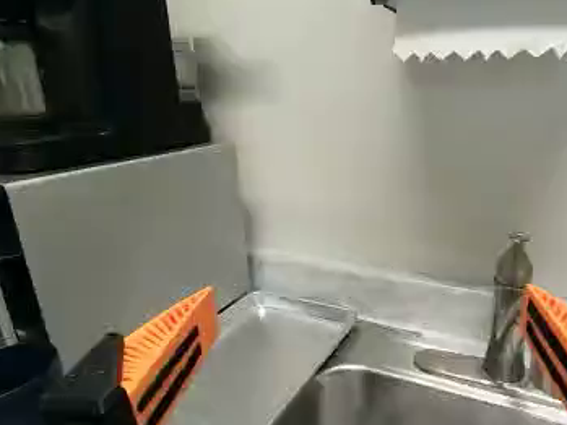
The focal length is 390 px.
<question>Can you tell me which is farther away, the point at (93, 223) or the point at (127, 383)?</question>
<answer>The point at (93, 223).</answer>
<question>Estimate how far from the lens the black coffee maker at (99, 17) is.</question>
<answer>0.537 metres.</answer>
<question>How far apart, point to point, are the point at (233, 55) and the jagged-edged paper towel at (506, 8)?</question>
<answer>0.523 metres.</answer>
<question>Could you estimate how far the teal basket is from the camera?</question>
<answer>Not in view.</answer>
